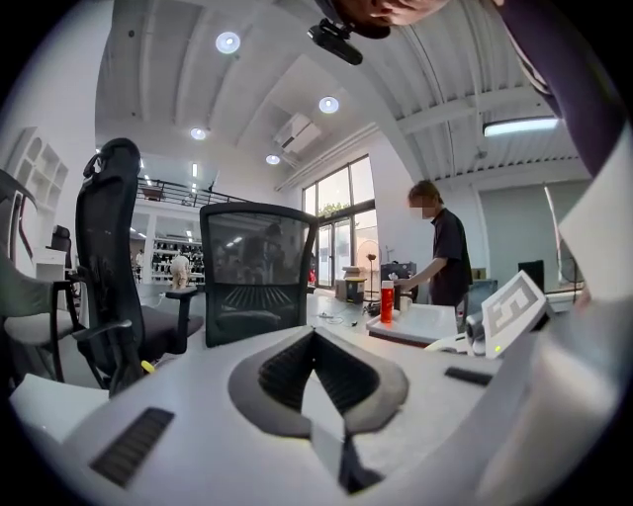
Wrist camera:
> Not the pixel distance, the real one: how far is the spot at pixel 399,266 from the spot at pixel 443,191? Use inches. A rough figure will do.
77 inches.
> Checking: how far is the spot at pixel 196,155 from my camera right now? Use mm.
3606 millimeters.
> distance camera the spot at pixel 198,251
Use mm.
4269 millimeters.
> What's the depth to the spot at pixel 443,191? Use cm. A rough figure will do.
246 centimeters.
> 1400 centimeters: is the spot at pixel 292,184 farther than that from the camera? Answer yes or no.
No.
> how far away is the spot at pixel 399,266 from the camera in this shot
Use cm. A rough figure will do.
255 centimeters.
